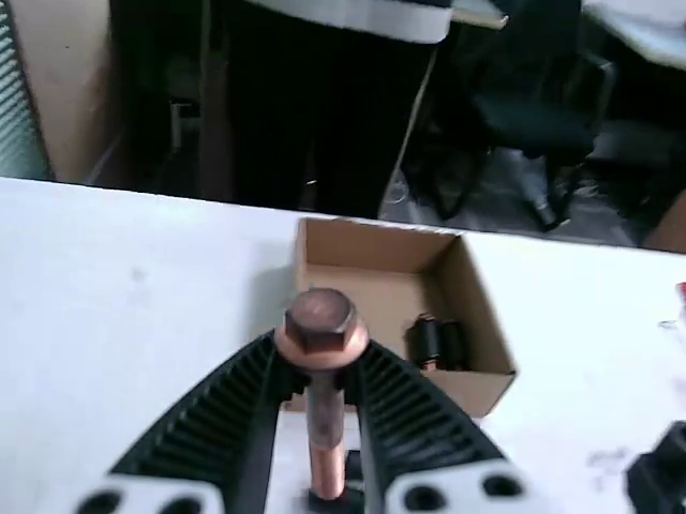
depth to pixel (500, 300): 46.5 centimetres
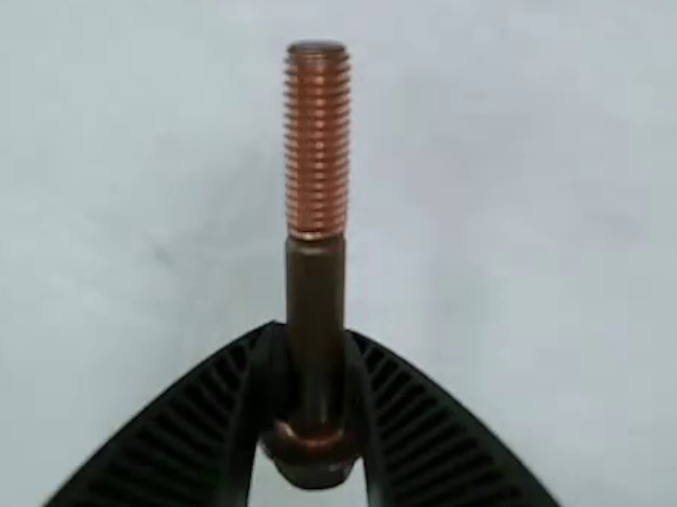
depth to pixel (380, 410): 10.9 centimetres
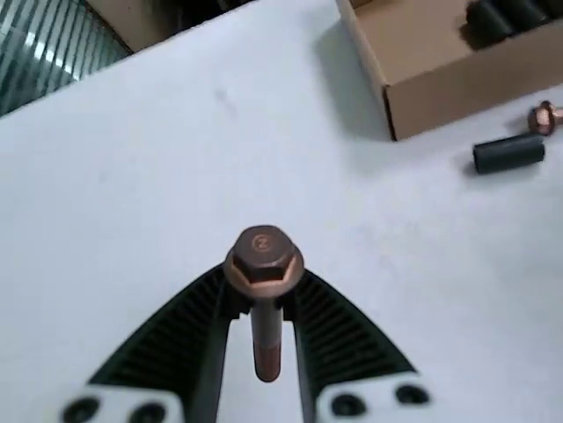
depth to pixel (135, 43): 101.4 centimetres
